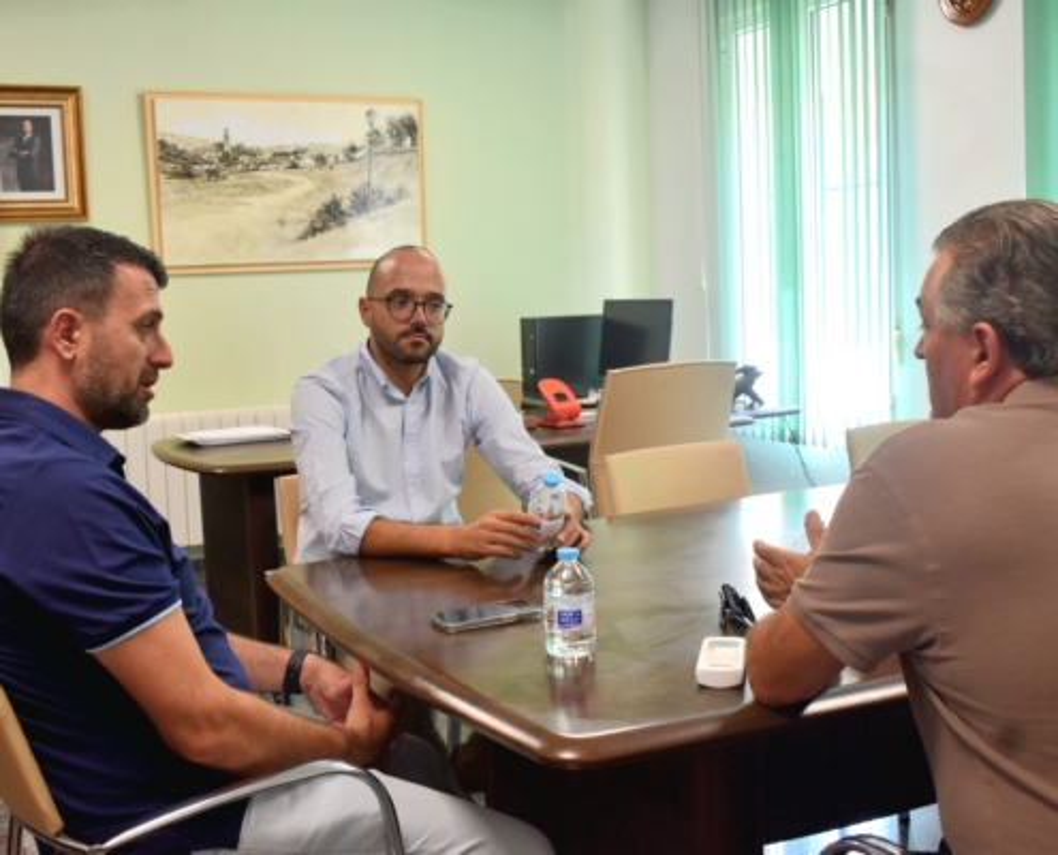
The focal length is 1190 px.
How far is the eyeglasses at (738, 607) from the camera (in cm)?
186.1
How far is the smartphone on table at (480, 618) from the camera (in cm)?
190.7
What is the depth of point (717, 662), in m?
1.570
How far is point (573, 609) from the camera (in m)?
1.713
